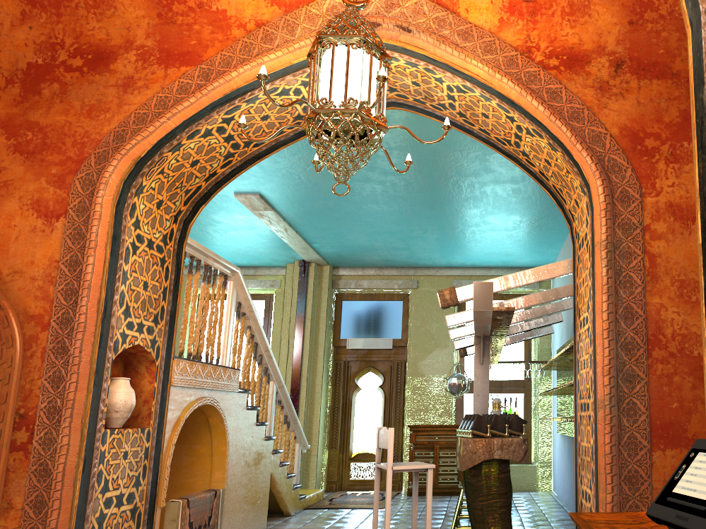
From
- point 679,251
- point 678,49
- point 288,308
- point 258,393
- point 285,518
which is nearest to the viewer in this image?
point 679,251

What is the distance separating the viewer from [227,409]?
6980mm

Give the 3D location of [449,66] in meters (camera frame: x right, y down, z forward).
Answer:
(0.74, -1.58, 4.87)

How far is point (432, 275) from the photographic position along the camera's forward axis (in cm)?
1233

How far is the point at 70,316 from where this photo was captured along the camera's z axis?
4.84 m

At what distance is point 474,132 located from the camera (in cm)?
568

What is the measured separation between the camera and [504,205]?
28.0ft

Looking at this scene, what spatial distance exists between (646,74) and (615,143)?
0.65m

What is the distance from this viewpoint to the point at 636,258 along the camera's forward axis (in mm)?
4090

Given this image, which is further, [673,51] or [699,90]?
[673,51]

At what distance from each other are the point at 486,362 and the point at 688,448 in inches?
118

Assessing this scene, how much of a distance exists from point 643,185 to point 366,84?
219 centimetres

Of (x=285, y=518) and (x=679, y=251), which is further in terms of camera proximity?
(x=285, y=518)

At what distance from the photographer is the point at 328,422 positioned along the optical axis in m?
12.2

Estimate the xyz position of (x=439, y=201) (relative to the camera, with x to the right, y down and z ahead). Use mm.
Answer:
(1202, -899, 8597)

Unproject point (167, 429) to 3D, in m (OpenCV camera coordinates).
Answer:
(-1.56, 1.47, 5.76)

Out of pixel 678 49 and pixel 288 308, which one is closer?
pixel 678 49

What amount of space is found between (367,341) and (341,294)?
1.15m

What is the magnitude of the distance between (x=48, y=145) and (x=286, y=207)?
4.28m

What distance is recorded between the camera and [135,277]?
5.30 m

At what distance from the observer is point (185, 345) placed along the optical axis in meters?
13.0

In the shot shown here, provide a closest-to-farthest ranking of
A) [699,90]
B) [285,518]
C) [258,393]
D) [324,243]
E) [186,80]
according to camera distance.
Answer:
[699,90], [186,80], [258,393], [285,518], [324,243]

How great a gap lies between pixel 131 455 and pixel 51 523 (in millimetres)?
848
